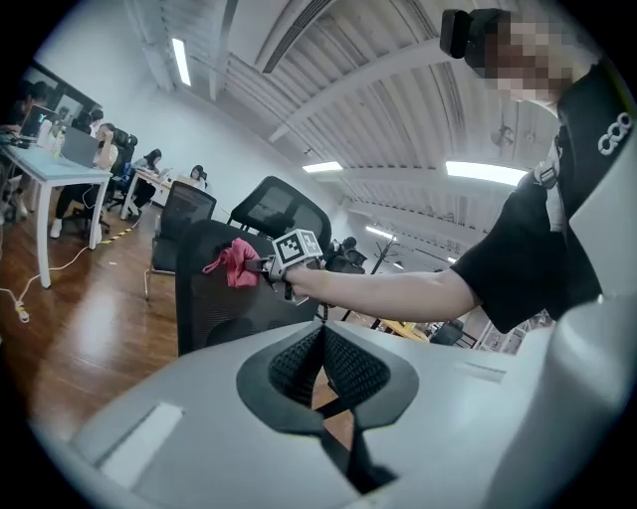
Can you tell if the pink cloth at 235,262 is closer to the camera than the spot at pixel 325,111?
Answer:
yes
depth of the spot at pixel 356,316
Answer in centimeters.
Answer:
The camera is 331.7 cm from the spot at pixel 356,316.
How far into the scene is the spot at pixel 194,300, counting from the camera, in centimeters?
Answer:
I'd say 28.0 cm.
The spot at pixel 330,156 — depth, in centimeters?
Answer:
About 321.2 cm from the camera.
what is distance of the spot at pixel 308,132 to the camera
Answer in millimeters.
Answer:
2684 mm or so.
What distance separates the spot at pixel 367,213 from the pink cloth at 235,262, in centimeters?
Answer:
459.8 cm or so.
